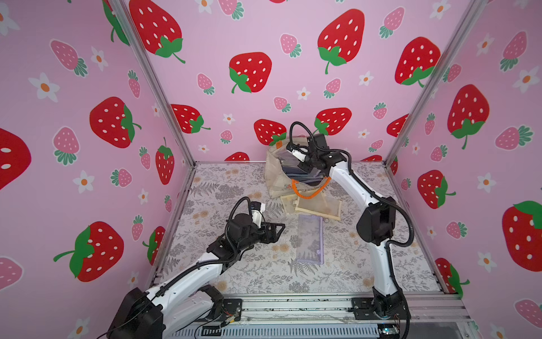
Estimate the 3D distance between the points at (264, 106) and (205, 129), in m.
0.344
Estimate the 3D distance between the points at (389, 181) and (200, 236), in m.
1.037
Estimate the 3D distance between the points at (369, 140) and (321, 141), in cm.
55.3
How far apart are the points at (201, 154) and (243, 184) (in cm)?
33.2
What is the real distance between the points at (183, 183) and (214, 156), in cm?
23.6
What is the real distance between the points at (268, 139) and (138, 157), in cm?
61.4
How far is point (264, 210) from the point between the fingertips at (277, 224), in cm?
9.6
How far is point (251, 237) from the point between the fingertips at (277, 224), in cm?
15.0
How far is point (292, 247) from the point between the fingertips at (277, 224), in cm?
17.7
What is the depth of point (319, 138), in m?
0.730
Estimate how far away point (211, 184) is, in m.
1.137
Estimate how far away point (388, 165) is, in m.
1.266
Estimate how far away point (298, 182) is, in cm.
91.3
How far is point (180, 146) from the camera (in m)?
1.142
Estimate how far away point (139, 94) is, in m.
0.816
